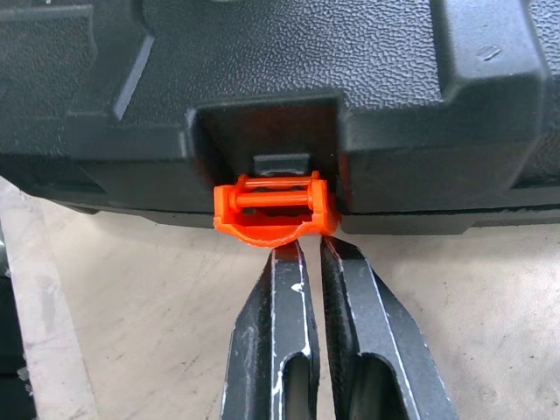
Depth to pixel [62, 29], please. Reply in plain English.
11.5 cm, roughly.
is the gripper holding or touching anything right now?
its fingertips are right at the orange latch and look to be touching it, but they aren't gripped around it.
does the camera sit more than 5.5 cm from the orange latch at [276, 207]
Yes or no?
Yes.
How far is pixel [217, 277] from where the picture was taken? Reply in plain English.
It's roughly 12.8 cm from the lens.
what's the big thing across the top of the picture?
a black plastic case
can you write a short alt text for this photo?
a gripper's two dark, worn fingers reach toward an orange latch on a black plastic case.
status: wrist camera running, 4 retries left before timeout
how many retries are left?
there are 4 retries left.
